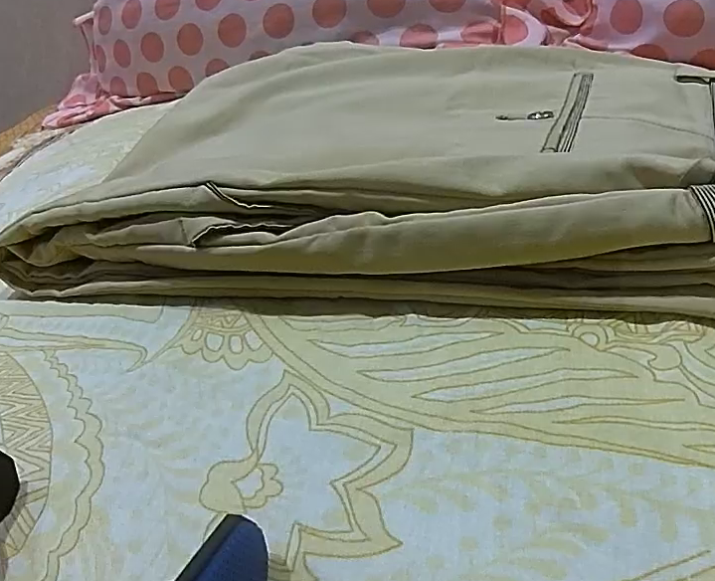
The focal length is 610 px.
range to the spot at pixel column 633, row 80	0.284 m
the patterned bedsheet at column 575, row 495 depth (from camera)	0.114 m
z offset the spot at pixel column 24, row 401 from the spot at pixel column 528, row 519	0.069 m
